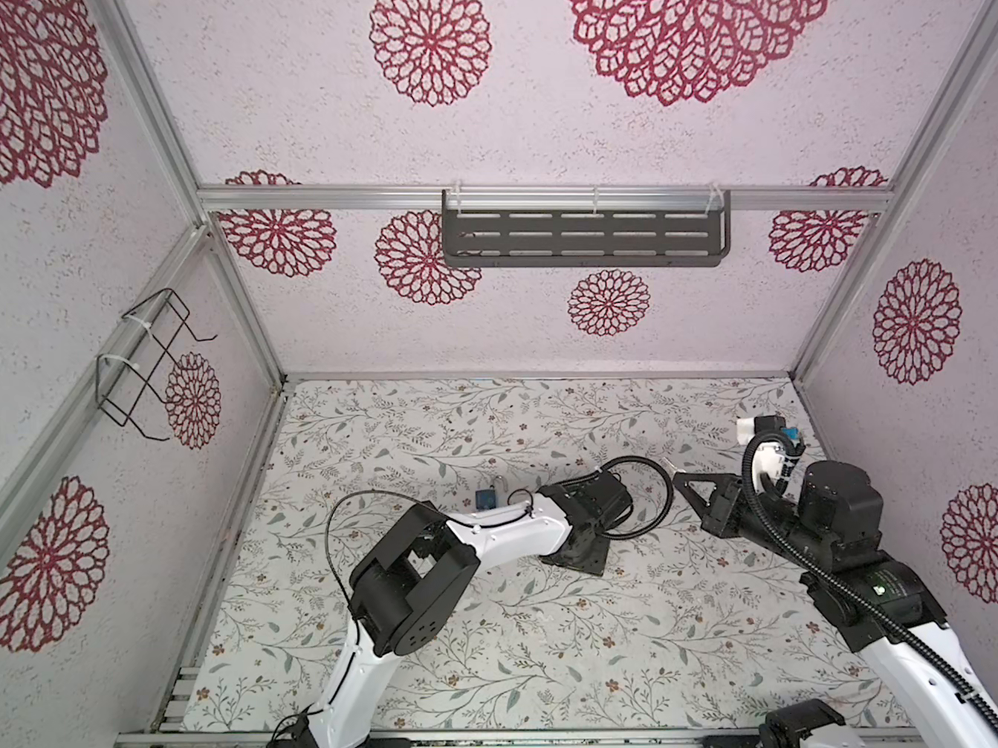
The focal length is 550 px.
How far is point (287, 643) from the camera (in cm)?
86.2
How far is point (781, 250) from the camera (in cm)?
105.5
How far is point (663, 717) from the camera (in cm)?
80.0
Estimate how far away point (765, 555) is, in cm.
96.2
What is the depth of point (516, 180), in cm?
94.6
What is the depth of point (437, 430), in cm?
113.8
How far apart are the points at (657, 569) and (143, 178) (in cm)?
102.2
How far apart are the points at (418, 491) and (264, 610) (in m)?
0.32
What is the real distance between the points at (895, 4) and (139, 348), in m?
1.15
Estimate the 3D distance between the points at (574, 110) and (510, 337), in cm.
47.5
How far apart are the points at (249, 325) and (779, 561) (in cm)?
111.2
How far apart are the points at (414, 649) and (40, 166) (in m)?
0.71
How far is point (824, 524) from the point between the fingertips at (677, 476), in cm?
19.7
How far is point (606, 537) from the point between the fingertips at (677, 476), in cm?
20.1
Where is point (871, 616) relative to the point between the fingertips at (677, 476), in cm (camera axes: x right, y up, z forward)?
10.3, -10.3, -22.6
